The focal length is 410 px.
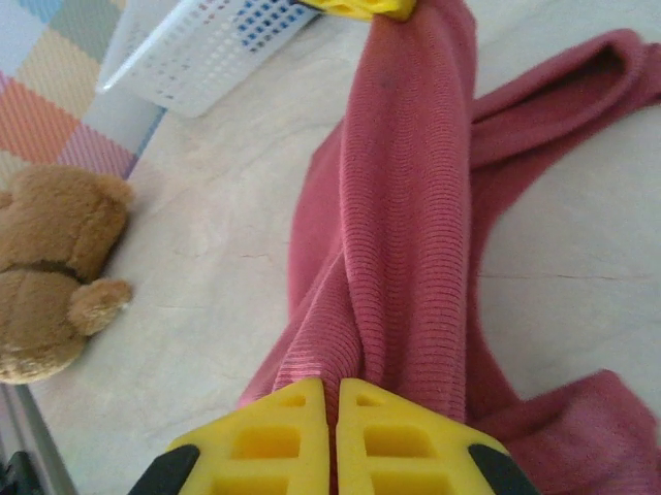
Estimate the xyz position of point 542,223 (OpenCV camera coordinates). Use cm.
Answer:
(10.2, -1.2, 19.0)

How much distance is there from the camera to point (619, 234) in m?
0.169

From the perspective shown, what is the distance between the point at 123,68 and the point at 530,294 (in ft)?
1.353

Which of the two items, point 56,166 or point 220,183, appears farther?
point 56,166

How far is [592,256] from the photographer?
0.563 feet

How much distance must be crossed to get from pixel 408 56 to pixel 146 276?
351 mm

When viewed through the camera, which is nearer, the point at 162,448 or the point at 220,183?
the point at 162,448

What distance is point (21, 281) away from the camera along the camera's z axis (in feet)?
1.300

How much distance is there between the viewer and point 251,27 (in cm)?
39.9

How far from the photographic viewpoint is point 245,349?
27.8cm

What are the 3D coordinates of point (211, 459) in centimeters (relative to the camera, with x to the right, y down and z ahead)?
(-1.7, 3.1, 6.0)

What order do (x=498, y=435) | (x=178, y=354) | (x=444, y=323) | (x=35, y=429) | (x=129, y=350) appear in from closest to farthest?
(x=444, y=323)
(x=498, y=435)
(x=178, y=354)
(x=129, y=350)
(x=35, y=429)

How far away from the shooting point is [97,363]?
401 mm

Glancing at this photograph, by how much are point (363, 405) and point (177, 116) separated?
0.564 metres

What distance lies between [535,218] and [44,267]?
45.3 cm

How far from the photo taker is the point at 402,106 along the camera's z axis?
144mm

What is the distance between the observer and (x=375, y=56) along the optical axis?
152 millimetres
